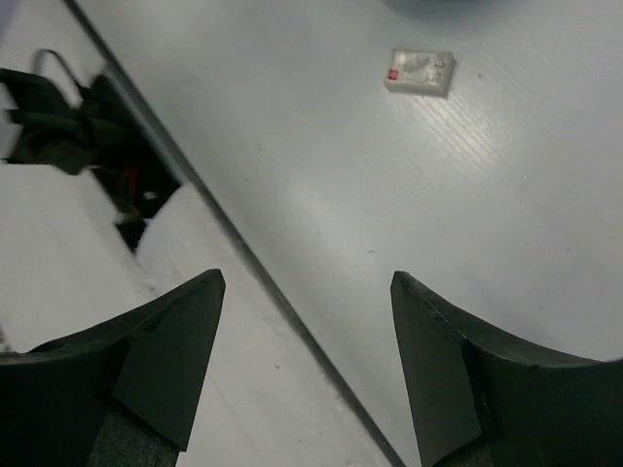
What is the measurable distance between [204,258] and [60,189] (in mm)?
289

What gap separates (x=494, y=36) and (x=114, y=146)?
0.413 m

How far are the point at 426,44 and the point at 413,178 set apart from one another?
0.385 feet

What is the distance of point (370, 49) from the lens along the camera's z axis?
1.161ft

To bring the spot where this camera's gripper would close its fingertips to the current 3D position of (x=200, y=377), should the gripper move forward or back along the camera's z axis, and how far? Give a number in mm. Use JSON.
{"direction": "back", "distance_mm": 23}

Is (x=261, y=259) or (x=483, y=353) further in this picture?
(x=261, y=259)

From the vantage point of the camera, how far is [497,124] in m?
0.314

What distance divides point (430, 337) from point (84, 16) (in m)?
0.632

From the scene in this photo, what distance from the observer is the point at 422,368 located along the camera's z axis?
103 millimetres

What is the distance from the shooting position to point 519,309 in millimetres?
319

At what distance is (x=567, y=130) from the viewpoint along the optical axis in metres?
0.294

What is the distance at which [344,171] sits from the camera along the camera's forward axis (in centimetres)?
37.5

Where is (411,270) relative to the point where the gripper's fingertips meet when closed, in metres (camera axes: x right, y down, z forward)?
(0.091, 0.018, 0.207)

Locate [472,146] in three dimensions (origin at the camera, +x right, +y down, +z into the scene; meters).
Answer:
(0.130, -0.072, 0.324)

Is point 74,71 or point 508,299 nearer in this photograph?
point 508,299

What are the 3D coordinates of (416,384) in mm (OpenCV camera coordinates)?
(28, 45, 112)

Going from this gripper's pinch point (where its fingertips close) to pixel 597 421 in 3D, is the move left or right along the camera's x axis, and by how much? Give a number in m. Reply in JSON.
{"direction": "right", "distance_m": 0.038}

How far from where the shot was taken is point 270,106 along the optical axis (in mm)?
404

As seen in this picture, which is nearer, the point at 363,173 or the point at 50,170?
the point at 363,173

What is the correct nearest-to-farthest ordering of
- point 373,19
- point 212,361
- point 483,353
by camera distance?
1. point 483,353
2. point 373,19
3. point 212,361

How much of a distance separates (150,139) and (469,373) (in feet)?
1.587

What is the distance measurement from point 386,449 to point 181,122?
0.429 metres

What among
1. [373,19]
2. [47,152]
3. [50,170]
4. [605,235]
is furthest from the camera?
[50,170]

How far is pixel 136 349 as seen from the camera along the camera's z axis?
3.25 inches

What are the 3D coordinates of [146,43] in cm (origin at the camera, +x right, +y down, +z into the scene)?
(-21.5, -23.3, 47.0)

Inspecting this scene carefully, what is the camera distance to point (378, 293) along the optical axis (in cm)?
37.1

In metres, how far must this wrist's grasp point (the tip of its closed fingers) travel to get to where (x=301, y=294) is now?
0.264
